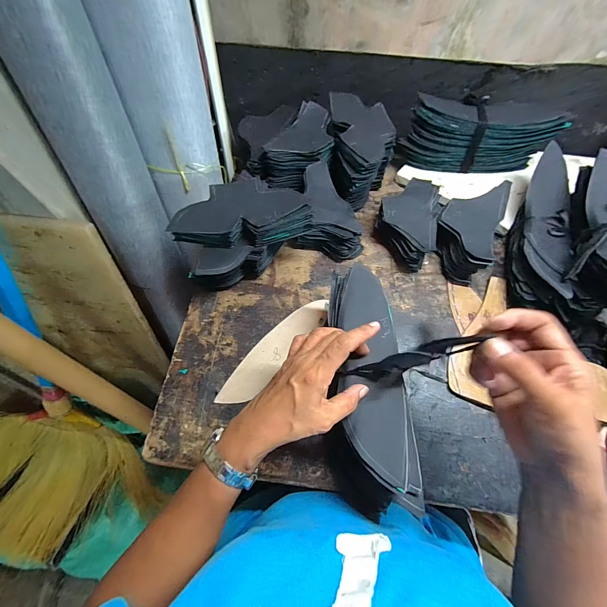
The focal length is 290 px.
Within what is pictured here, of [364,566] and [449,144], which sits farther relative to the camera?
[449,144]

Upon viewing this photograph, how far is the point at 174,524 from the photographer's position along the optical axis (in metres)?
0.25

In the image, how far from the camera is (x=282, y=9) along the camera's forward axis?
1.578 ft

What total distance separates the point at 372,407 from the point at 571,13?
0.65 m

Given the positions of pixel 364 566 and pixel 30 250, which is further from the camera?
pixel 30 250

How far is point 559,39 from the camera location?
464 millimetres

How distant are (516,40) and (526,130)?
14.3cm

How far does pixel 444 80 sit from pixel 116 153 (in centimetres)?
56.3

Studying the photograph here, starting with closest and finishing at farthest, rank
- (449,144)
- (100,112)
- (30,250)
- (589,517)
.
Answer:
(589,517)
(100,112)
(30,250)
(449,144)

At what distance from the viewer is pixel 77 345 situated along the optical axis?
0.68 meters

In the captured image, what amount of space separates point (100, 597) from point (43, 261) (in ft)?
1.52

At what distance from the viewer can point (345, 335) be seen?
268mm

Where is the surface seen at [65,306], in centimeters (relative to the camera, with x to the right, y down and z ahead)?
(-47.1, 0.6, 57.3)

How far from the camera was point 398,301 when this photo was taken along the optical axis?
46.1cm

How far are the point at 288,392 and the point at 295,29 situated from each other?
1.992 ft

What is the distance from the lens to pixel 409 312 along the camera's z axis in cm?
45.3

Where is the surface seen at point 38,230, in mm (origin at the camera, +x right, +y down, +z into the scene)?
(-398, -110, 434)

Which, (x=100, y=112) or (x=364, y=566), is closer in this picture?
(x=364, y=566)

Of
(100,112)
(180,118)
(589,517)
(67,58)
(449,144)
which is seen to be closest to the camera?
(589,517)

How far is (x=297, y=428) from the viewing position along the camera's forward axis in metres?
0.26

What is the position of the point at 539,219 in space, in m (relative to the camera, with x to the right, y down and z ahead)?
(0.368, -0.130, 0.450)

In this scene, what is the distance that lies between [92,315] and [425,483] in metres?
0.65

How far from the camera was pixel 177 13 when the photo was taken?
0.35 metres
